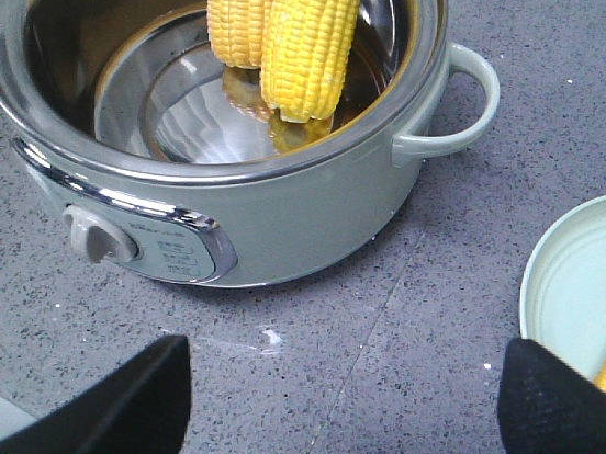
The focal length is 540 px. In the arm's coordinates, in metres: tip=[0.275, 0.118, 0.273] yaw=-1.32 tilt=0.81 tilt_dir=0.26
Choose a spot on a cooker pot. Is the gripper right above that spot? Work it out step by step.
Cooker pot: pixel (167, 180)
Spot straight below the gripper: (344, 450)
Offset right in the picture ≈ -0.080 m
Offset up in the picture ≈ 0.099 m
Picture right, in the arm's axes = (cos(yaw), sin(yaw)) = (cos(-1.32), sin(-1.32)) = (0.248, -0.969)
Picture up, in the arm's axes = (-sin(yaw), cos(yaw)) = (0.969, 0.248)
Move = offset right * picture right + offset up * picture up = -0.080 * (0.248, -0.969) + 0.099 * (0.969, 0.248) = (0.076, 0.102) m
Target = tip + move = (0.275, 0.118) + (0.076, 0.102) = (0.351, 0.220) m
Distance to move = sqrt(0.076^2 + 0.102^2) = 0.127 m
Lined up (within 0.02 m)? 0.127 >= 0.02, so no
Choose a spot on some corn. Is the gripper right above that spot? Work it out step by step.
Corn: pixel (311, 27)
Spot straight below the gripper: (344, 450)
Offset right in the picture ≈ -0.024 m
Offset up in the picture ≈ 0.213 m
Picture right, in the arm's axes = (cos(yaw), sin(yaw)) = (cos(-1.32), sin(-1.32)) = (0.248, -0.969)
Picture up, in the arm's axes = (-sin(yaw), cos(yaw)) = (0.969, 0.248)
Move = offset right * picture right + offset up * picture up = -0.024 * (0.248, -0.969) + 0.213 * (0.969, 0.248) = (0.200, 0.076) m
Target = tip + move = (0.275, 0.118) + (0.200, 0.076) = (0.475, 0.194) m
Distance to move = sqrt(0.200^2 + 0.076^2) = 0.214 m
Lined up (within 0.02 m)? 0.214 >= 0.02, so no
